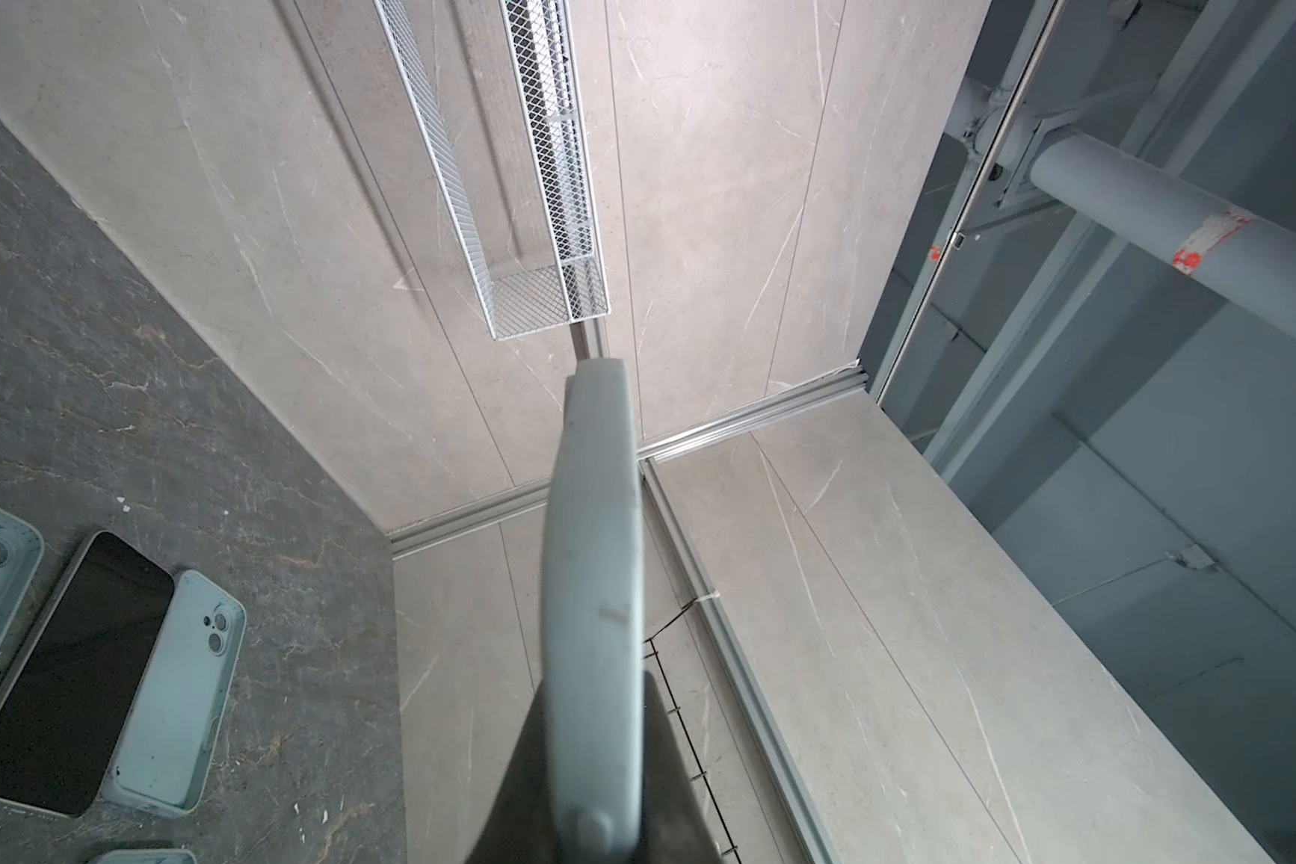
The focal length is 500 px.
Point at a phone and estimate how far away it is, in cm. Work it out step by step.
Location: (48, 733)
Opposite edges: (19, 655), (127, 713)
Apparent size = √((127 − 19)² + (713 − 655)²) = 123 px
Real size ≈ 6.8 cm
Distance = focal length × real size / apparent size = 500 × 6.8 / 123 = 27.6 cm
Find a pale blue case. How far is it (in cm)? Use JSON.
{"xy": [158, 773], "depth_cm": 33.0}
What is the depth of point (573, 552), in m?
0.064
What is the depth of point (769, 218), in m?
0.675
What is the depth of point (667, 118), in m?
0.543
